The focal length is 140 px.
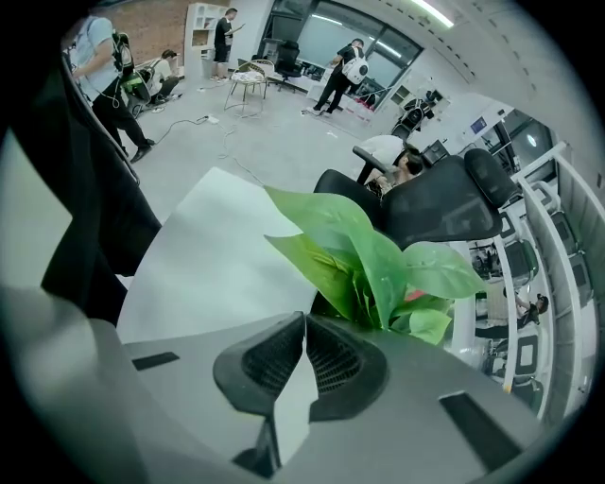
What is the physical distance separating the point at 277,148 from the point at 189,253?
5.731ft

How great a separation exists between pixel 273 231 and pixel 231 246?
7.3 centimetres

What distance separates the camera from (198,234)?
0.628 feet

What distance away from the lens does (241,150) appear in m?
1.314

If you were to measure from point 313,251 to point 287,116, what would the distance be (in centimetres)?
270.8

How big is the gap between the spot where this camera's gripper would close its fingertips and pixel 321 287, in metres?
0.027

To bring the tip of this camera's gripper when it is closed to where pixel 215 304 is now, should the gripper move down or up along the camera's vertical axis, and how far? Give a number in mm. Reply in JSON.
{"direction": "down", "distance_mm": 31}

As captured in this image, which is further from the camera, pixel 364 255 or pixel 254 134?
pixel 254 134

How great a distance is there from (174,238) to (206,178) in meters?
0.129

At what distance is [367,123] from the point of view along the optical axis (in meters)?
2.657

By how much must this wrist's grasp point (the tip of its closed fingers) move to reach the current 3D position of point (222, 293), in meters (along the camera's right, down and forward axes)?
(-0.107, 0.017, 0.069)

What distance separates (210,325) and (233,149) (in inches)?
67.59

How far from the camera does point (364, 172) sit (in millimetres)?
820

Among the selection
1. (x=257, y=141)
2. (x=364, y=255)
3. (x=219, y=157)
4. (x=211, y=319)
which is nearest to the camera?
(x=364, y=255)

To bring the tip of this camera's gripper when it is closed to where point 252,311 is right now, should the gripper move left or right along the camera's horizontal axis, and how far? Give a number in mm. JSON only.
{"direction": "left", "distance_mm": 65}

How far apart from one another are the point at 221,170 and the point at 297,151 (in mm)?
1674

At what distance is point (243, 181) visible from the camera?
0.252m

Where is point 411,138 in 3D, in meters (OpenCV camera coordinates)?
(2.551, -2.503, 2.476)

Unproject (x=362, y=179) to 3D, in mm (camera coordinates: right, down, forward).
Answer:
(380, -423, 862)

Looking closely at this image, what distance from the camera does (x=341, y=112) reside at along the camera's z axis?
264.3 centimetres

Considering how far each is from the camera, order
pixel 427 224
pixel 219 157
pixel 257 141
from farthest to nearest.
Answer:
pixel 257 141, pixel 219 157, pixel 427 224

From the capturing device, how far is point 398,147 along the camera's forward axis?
114.3 cm

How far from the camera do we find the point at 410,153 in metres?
1.067

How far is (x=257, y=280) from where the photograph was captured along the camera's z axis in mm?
199

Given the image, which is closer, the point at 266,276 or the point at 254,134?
the point at 266,276

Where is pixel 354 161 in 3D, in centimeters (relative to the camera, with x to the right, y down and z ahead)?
(77.6, -127.4, 197.7)

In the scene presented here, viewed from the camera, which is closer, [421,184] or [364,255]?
[364,255]
